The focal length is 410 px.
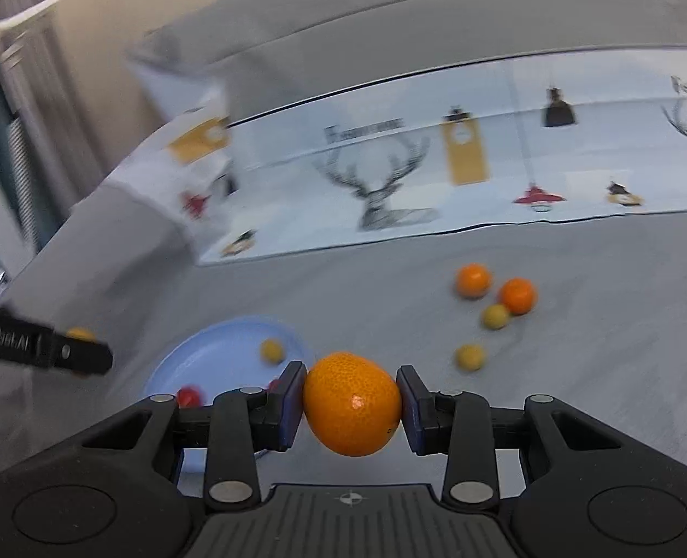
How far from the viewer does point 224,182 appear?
71.0 cm

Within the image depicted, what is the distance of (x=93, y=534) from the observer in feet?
0.135

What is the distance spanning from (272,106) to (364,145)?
6.91 inches

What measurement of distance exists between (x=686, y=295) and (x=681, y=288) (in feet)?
0.038

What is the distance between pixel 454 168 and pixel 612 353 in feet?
1.303

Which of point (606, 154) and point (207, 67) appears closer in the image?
point (606, 154)

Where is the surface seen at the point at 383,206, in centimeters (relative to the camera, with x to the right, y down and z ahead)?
(6.2, -11.4, 63.5)

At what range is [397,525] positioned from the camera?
0.166ft

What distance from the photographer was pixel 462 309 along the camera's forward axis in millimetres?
422

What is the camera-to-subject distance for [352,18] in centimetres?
55.7

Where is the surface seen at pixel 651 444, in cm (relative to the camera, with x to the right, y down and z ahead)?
(23.9, 13.0, 23.1)

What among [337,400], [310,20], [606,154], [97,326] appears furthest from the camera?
[310,20]

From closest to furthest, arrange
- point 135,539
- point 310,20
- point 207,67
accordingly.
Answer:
point 135,539 < point 310,20 < point 207,67

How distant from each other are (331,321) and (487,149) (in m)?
0.369

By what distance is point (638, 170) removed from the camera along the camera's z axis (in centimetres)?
50.3

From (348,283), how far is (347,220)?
15.8 cm

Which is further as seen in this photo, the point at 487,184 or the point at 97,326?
the point at 487,184

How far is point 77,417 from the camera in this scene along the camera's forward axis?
0.376 meters

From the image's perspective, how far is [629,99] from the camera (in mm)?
484

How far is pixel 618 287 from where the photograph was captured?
1.211 ft

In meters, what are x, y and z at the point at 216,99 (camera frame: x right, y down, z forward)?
(-0.216, -0.302, 0.619)

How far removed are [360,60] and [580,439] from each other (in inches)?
25.25

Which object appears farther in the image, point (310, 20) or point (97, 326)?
point (310, 20)
